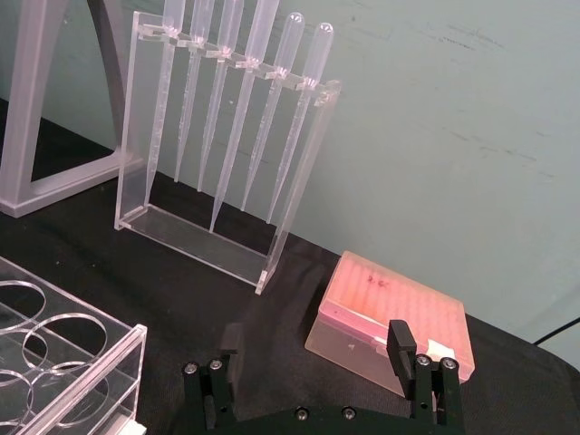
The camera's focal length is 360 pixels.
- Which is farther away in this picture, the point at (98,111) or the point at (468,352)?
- It's the point at (98,111).
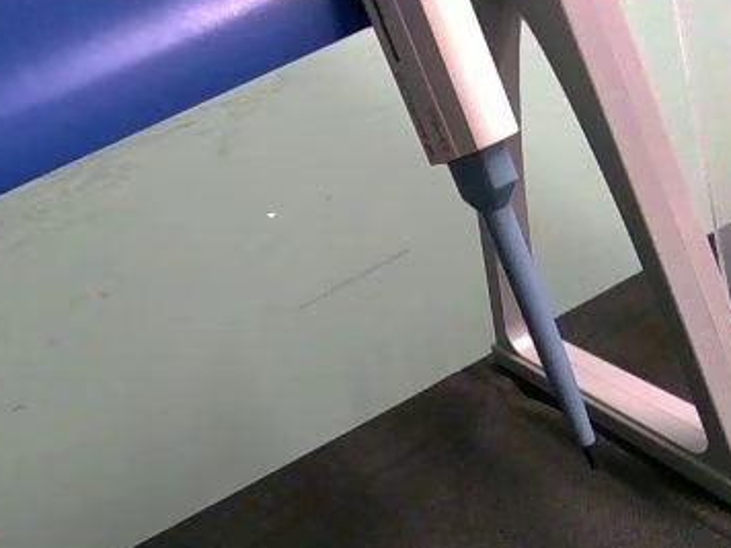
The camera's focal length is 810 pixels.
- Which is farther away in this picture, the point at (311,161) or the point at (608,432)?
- It's the point at (311,161).
